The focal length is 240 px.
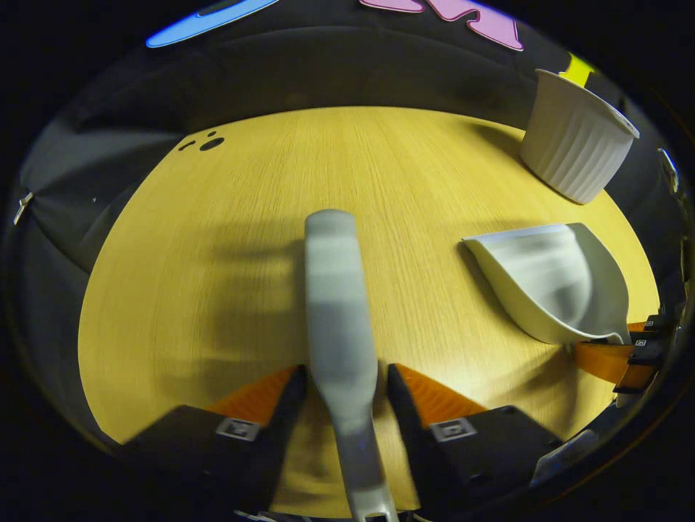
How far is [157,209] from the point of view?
24.6 cm

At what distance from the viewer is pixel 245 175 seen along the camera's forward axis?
0.881ft

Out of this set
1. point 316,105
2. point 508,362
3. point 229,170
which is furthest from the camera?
point 316,105

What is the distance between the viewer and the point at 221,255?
203mm

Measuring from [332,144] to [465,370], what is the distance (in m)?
0.347

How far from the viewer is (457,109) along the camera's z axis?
0.388 metres

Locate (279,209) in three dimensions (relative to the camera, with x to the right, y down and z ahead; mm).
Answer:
(-71, -62, 232)

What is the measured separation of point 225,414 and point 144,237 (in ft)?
0.940

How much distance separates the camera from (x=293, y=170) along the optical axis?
26.8cm

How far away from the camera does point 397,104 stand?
0.394 m

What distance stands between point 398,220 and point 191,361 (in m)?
0.243

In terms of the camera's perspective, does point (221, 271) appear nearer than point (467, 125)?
Yes

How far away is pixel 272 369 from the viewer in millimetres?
149

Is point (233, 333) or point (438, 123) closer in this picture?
point (233, 333)

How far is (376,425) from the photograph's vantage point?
0.403 ft

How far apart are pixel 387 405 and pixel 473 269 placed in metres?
0.149

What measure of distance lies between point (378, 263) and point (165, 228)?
264mm

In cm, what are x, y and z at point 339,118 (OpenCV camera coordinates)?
(-1.4, -30.3, 35.8)

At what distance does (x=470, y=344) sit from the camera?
0.507 ft

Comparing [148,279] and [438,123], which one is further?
[438,123]

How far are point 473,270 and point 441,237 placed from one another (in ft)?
0.155

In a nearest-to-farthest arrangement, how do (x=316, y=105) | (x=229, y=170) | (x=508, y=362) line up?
1. (x=508, y=362)
2. (x=229, y=170)
3. (x=316, y=105)

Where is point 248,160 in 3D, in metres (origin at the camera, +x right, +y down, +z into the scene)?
(-0.144, -0.169, 0.290)
